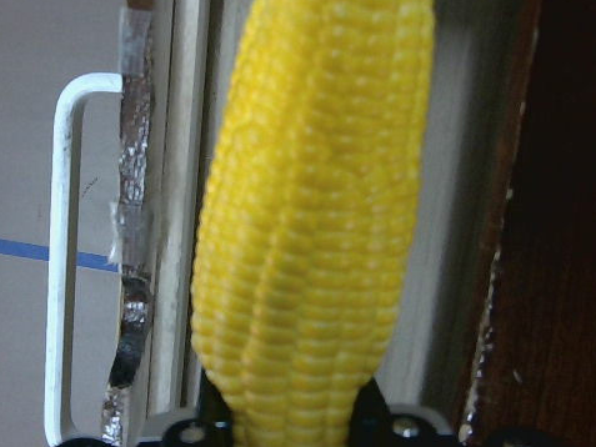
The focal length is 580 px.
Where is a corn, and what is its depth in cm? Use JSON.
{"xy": [309, 216], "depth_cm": 11.5}
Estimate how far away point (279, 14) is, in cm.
11.4
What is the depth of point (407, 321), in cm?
18.7
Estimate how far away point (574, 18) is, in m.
0.151
